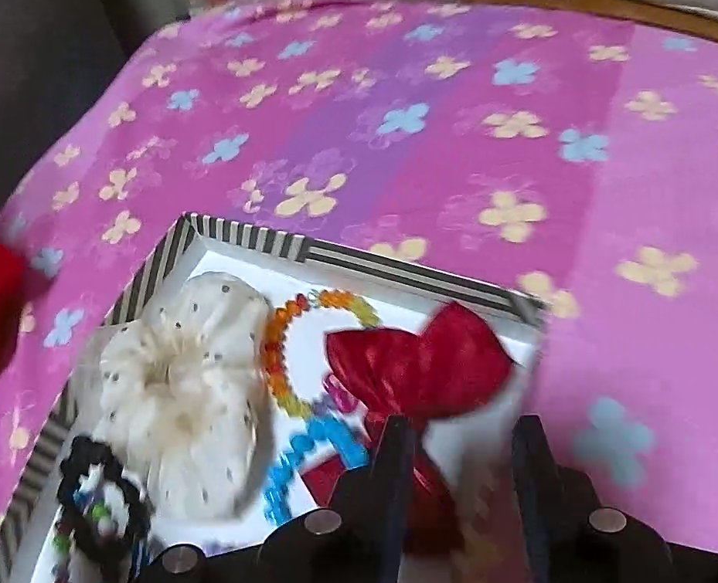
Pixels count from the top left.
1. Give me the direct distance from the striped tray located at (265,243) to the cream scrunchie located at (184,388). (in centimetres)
9.1
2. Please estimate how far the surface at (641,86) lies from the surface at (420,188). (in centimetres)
21.7
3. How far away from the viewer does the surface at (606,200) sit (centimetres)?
25.3
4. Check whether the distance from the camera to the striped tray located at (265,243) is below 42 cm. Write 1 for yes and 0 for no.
1
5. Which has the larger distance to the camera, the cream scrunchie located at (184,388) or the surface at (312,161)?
surface at (312,161)
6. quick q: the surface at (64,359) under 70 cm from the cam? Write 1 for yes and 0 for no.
1
